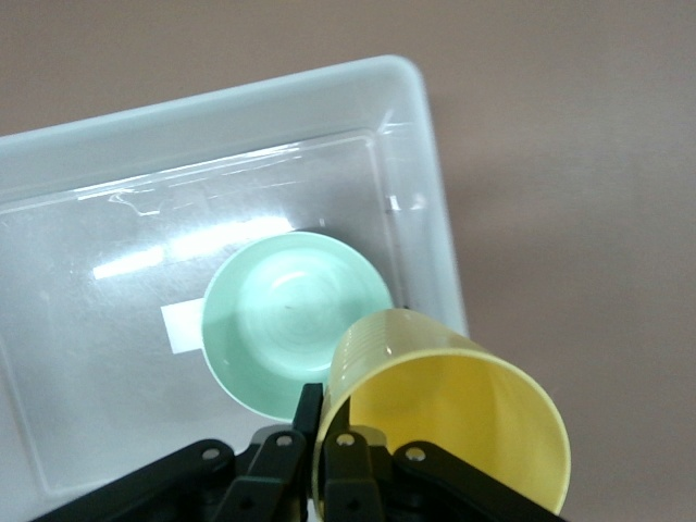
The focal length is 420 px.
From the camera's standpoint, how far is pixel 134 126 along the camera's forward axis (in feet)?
0.657

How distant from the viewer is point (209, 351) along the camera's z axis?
0.929ft

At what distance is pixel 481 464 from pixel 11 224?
33.1 centimetres

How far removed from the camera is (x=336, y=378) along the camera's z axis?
0.147 m

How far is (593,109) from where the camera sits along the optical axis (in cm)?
29.7

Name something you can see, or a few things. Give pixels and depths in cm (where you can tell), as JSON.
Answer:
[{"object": "mint-green bowl", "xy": [284, 315], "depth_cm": 30.4}, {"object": "clear box", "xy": [424, 163]}, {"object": "yellow cup", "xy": [457, 413], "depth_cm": 18.5}, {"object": "white label", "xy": [179, 327], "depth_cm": 30.3}]

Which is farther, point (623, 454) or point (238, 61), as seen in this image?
point (623, 454)

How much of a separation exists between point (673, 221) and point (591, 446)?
0.594ft

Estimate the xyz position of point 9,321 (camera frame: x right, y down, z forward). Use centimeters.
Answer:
(-24.3, 4.0, 29.7)

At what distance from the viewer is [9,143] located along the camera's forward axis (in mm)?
189

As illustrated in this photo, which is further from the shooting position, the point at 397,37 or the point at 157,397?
the point at 157,397

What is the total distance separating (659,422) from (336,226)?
0.956 ft

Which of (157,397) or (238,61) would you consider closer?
(238,61)

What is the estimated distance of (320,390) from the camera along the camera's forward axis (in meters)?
0.153

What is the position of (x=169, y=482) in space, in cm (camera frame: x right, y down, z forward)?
(-4.3, 5.1, 9.9)

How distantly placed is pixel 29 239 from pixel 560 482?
342 mm

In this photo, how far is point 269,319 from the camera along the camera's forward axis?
0.304 m

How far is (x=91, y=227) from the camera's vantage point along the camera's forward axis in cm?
29.2
